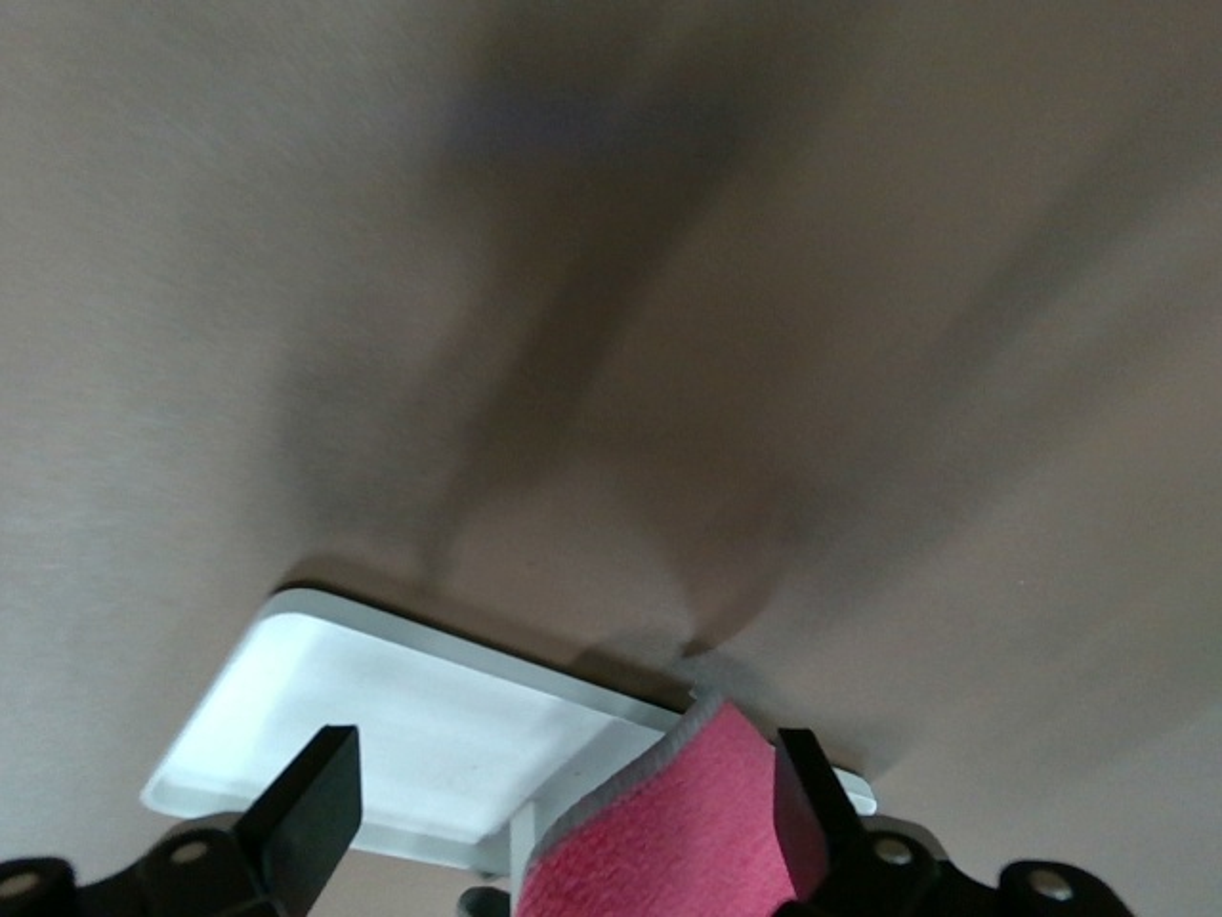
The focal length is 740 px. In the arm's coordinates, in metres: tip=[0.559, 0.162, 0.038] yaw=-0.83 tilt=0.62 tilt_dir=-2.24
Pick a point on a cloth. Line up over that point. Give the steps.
Cloth: at (669, 831)
Spot straight below the gripper: (558, 589)
Offset right in the image ≈ 0.023 m
Offset up in the image ≈ -0.040 m
Image right, in the arm's axes = (cos(yaw), sin(yaw)) = (cos(-0.83), sin(-0.83)) = (0.675, -0.738)
Image up, in the arm's axes = (-sin(yaw), cos(yaw)) = (0.738, 0.675)
Move = offset right * image right + offset up * image up = 0.023 * (0.675, -0.738) + (-0.040) * (0.738, 0.675) = (-0.014, -0.044) m
Target = tip + move = (0.559, 0.162) + (-0.014, -0.044) = (0.545, 0.118) m
Distance to move = sqrt((-0.014)^2 + (-0.044)^2) = 0.046 m
Lined up to begin with (within 0.02 m)? 0.046 >= 0.02, so no
